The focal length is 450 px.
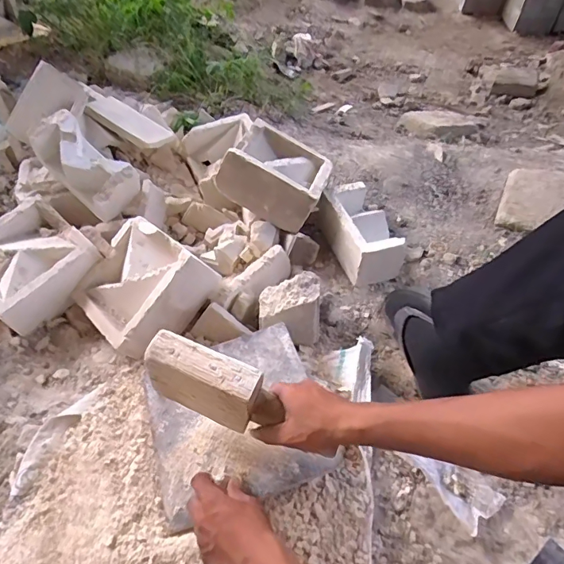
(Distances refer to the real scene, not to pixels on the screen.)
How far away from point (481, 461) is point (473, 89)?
187.7 centimetres

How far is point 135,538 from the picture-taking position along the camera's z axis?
0.563 metres

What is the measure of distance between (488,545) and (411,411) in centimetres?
32.0

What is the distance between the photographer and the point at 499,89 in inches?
74.28

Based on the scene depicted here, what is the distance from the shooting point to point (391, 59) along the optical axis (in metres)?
2.070

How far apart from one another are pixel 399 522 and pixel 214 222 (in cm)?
67.9

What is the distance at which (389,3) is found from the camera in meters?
2.372

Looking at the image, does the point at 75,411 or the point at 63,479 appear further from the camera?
the point at 75,411

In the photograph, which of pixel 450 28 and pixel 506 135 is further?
pixel 450 28

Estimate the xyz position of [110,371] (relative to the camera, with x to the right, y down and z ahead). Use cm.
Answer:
(-29.2, 15.3, 77.0)

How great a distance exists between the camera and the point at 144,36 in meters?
1.546

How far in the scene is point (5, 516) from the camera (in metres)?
0.623

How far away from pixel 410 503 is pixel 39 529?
50.8 cm

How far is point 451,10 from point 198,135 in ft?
6.342

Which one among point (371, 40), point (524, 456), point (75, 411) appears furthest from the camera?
point (371, 40)

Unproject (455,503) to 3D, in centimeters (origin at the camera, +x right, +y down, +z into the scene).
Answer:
(24.5, 31.2, 63.9)

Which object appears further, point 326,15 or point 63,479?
point 326,15

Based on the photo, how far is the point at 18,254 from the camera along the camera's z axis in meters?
0.831

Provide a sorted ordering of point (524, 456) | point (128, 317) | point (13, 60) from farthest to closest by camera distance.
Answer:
point (13, 60) → point (128, 317) → point (524, 456)

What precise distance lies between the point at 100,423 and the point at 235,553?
12.64 inches

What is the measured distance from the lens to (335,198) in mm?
950

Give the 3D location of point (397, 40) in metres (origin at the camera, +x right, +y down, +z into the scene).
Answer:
(0.564, -1.181, 2.206)

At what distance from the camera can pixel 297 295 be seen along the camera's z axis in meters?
0.787
